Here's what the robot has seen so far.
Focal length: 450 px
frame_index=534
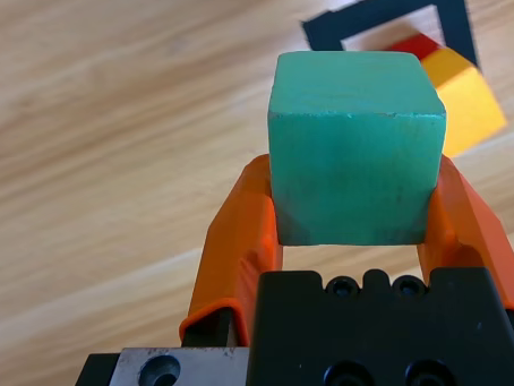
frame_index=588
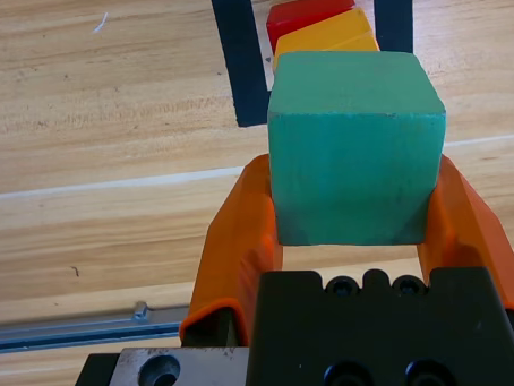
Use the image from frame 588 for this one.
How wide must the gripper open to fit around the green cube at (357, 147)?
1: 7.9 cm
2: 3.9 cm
2
